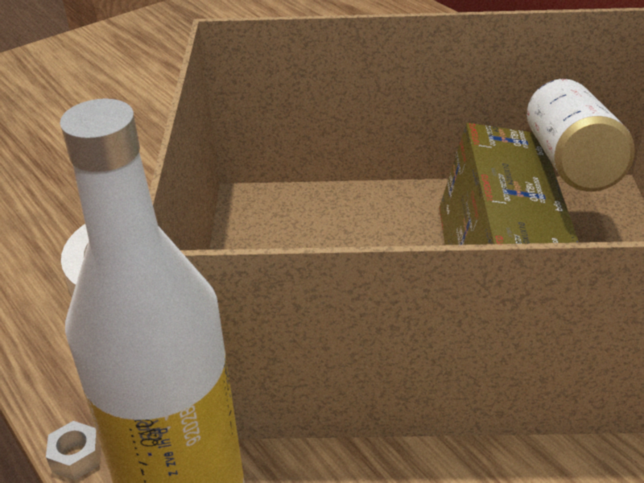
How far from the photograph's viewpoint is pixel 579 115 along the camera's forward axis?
0.584 metres

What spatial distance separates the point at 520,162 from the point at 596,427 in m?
0.210

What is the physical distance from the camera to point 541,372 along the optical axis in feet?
1.816

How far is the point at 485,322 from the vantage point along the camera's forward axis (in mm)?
524

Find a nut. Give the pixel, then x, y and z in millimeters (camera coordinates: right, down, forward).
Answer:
(68, 441), at (-175, 137, 593)

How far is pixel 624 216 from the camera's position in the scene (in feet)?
2.521

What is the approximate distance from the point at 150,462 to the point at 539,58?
0.482m

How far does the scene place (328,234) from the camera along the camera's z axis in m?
0.761

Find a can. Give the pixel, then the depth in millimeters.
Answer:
(580, 136), 575 millimeters

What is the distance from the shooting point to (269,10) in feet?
3.658

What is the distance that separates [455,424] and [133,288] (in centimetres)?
28.4

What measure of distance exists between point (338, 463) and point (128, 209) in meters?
0.281

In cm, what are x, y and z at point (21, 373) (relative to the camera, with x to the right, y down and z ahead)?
(-22.7, 9.9, 65.2)

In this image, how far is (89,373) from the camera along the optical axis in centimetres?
41.5

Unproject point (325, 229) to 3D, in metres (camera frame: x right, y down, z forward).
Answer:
(0.003, -0.010, 0.767)

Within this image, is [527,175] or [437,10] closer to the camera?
[527,175]

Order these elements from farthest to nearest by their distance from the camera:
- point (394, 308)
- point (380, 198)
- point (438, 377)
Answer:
point (380, 198) > point (438, 377) > point (394, 308)

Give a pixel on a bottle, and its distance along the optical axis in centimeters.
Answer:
(143, 320), 39.7 centimeters

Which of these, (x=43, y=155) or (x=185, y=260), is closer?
(x=185, y=260)

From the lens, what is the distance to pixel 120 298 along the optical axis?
0.393 m
